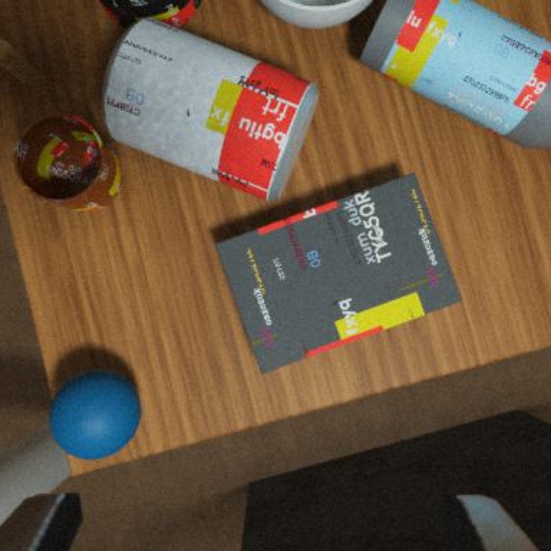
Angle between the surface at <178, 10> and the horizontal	90°
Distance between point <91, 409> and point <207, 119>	17.3 centimeters
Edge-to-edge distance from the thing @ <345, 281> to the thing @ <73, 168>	7.5 centimeters
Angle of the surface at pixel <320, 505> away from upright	0°
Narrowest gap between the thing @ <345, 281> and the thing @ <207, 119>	1.3 centimeters
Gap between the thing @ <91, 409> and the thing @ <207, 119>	13.2 centimeters
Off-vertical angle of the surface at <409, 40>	50°
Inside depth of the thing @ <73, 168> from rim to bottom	4.2 centimeters
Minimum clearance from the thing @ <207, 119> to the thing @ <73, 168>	0.5 centimeters
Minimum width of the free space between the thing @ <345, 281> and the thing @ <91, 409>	7.6 centimeters
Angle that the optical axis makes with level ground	88°
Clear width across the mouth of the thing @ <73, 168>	4.9 centimeters
